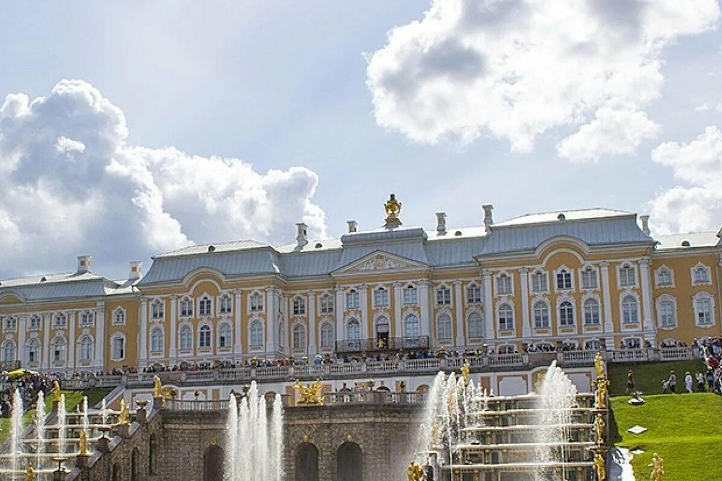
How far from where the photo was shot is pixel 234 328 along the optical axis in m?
67.2

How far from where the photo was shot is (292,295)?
6842cm

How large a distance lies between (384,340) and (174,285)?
606 inches

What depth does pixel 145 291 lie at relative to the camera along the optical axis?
69.2 metres

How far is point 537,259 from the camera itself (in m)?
62.0

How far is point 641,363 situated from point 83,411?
2674 cm

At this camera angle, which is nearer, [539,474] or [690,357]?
[539,474]

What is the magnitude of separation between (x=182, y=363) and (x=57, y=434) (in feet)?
81.8

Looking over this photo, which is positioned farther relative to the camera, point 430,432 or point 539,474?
point 430,432

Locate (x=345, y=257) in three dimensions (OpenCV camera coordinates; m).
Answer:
(-1.08, 1.14, 67.35)

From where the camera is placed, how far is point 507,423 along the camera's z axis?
123 feet

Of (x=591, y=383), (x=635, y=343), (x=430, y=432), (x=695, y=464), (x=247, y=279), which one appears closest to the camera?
(x=695, y=464)

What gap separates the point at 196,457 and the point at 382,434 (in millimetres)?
8360

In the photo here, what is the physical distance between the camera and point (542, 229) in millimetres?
63237

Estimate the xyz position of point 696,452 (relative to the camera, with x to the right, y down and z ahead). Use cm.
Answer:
(1040, 660, 3165)

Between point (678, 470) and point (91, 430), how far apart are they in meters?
24.4

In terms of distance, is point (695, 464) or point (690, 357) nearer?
point (695, 464)

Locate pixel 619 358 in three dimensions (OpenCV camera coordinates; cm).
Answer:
(1277, 588, 5049)

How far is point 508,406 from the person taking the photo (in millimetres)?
42270

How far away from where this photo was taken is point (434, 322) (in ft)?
212

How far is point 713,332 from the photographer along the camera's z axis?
60.5 metres

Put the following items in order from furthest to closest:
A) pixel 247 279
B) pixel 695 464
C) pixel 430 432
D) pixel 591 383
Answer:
1. pixel 247 279
2. pixel 591 383
3. pixel 430 432
4. pixel 695 464

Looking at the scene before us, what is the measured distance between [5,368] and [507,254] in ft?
127
